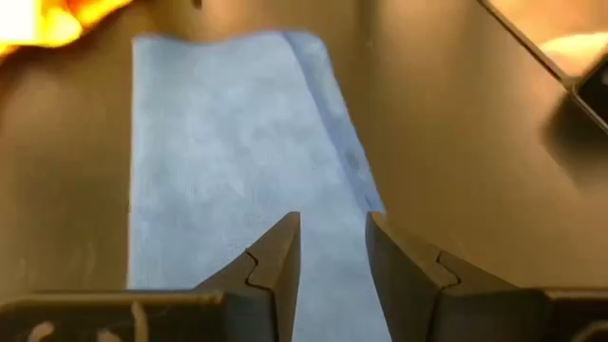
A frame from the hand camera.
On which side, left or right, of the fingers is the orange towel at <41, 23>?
left
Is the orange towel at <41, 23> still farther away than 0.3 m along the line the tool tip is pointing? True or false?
false
